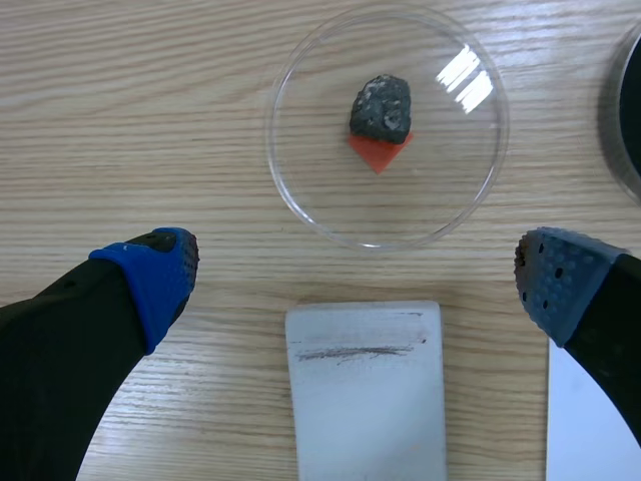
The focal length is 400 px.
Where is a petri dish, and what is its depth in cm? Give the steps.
Pixel: (301, 191)
Edge pixels: (267, 126), (508, 126)
Size in the image = 508 − 267 = 241 px
Actual size ≈ 9.6 cm
Distance from the camera = focal length × actual size / size in the image = 400 × 9.6 / 241 = 15.9 cm
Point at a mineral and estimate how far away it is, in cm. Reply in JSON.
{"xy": [381, 106], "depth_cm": 14.2}
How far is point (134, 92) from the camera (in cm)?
17.3
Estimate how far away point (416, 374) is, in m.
0.153
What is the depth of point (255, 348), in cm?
17.7
